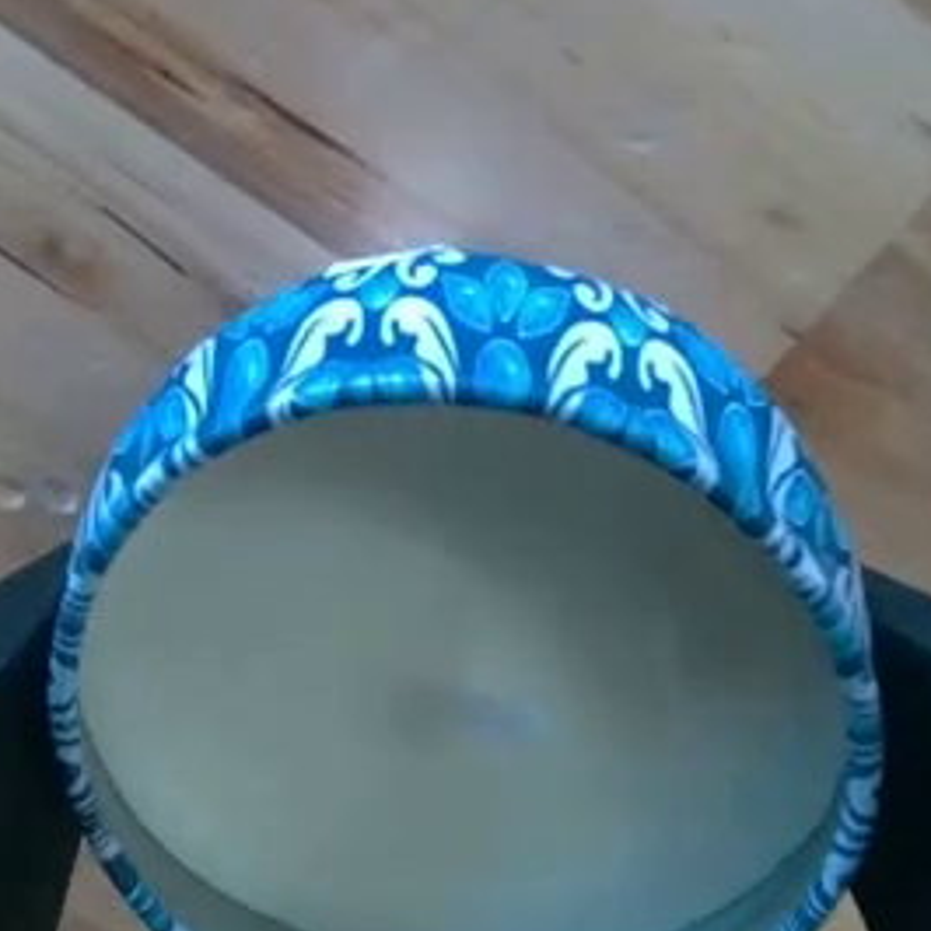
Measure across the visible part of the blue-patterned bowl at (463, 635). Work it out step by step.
Physical span ≈ 5.7 cm
Opposite edges: (54, 635), (869, 635)
Span in pixels = 869 - 54 = 815 px
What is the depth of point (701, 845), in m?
0.094
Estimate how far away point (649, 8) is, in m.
0.093
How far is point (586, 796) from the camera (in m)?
0.096
